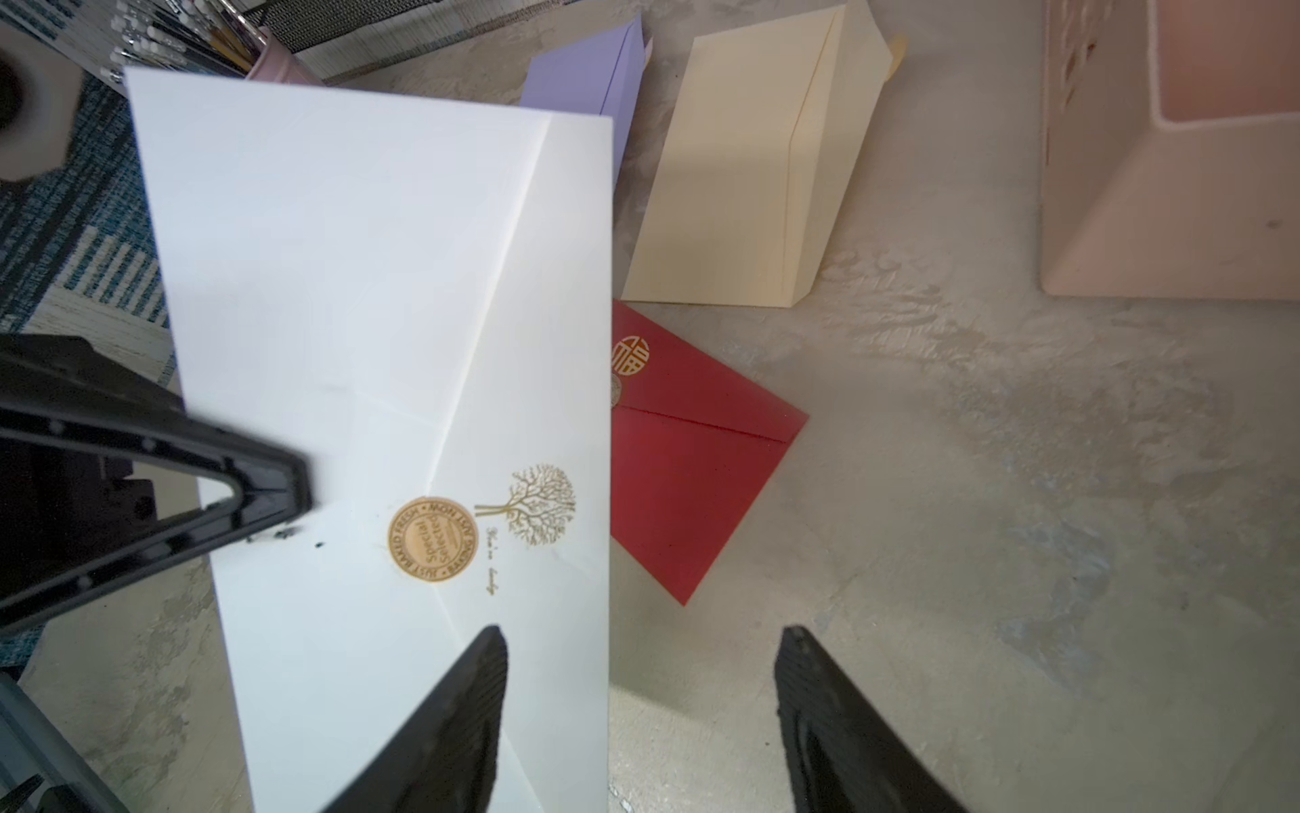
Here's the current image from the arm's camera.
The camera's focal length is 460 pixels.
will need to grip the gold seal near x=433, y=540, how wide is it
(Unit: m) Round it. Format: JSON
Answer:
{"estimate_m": 0.03}
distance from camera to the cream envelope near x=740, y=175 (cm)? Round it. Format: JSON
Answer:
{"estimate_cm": 31}
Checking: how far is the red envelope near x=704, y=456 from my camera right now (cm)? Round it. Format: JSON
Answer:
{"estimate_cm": 25}
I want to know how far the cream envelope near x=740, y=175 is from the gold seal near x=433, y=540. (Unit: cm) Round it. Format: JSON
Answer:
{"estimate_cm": 28}
